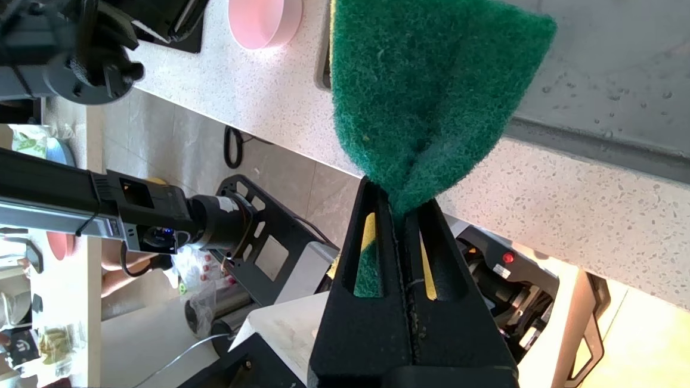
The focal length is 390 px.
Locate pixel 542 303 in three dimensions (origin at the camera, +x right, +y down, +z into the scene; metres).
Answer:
(0.566, 0.315, 1.082)

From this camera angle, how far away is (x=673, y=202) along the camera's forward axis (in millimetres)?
312

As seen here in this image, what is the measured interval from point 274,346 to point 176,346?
1863mm

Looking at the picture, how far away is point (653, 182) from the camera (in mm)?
319

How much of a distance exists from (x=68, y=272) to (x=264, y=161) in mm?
934

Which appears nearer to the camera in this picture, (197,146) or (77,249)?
(77,249)

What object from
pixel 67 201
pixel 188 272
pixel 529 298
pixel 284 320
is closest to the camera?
pixel 284 320

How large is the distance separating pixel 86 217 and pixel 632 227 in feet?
1.856

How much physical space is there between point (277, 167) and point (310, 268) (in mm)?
1387

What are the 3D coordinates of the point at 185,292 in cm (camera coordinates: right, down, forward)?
(-88.0, 54.8, 215.7)

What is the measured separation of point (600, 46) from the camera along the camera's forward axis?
1.611 ft

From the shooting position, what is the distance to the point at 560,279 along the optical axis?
93.4 centimetres

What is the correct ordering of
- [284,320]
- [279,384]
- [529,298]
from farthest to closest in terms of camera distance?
[529,298] → [284,320] → [279,384]

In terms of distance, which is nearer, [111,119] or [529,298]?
[529,298]

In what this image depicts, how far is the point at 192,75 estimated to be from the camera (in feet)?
2.401

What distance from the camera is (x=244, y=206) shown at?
2.145ft

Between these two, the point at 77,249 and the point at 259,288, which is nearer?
the point at 259,288

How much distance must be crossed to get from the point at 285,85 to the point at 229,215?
8.73 inches

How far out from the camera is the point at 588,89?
0.503 m

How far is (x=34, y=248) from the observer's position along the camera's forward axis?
1.546 meters

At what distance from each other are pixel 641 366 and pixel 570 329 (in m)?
0.334

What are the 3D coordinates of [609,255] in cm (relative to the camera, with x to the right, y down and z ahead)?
(24.3, 5.7, 34.4)

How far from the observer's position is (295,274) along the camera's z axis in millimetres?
590
